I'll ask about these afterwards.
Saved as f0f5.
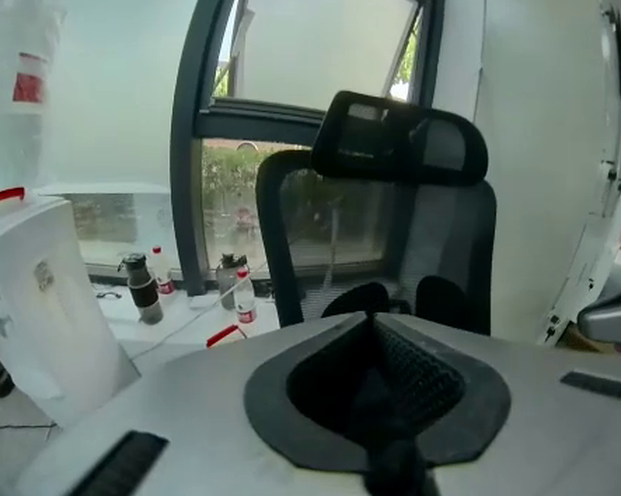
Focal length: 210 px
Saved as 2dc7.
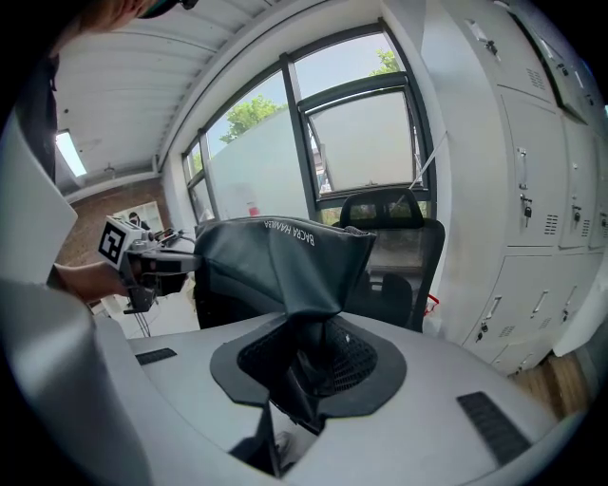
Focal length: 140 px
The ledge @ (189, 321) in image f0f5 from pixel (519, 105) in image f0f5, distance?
Roughly 1.260 m.
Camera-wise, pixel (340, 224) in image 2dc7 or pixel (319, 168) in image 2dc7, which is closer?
I'd say pixel (340, 224) in image 2dc7.
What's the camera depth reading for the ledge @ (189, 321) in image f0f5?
0.740 m or so.
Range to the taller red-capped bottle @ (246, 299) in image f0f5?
0.716 m or so.
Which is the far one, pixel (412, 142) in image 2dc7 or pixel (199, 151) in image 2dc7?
My answer is pixel (199, 151) in image 2dc7.
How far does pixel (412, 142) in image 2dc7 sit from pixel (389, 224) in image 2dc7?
About 0.865 m, straight-line.
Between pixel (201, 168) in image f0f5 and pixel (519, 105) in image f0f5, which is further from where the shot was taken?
Probably pixel (201, 168) in image f0f5.
